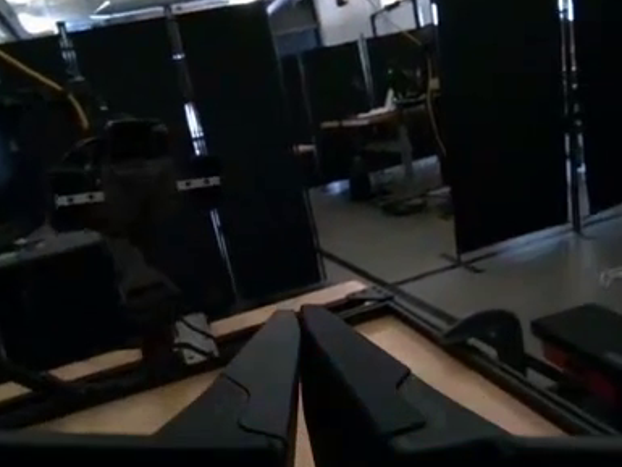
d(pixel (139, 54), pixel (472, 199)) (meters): 2.26
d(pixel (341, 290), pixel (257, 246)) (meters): 2.00
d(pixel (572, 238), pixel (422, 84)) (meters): 2.01
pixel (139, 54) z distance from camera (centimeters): 258
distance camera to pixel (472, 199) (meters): 3.59
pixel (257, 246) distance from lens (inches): 116
